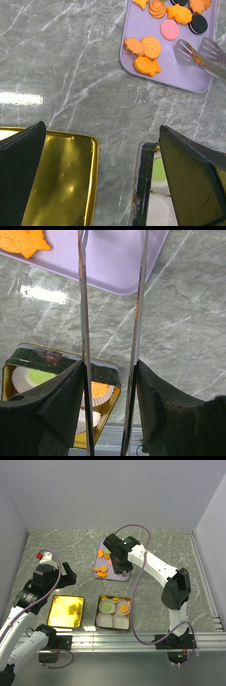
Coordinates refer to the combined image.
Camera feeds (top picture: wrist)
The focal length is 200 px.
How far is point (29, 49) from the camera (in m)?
0.336
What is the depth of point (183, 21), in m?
0.436
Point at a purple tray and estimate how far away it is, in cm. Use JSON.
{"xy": [171, 74], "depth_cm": 42.5}
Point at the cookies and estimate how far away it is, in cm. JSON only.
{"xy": [170, 29], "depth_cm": 42.9}
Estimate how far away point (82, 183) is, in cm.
33.8
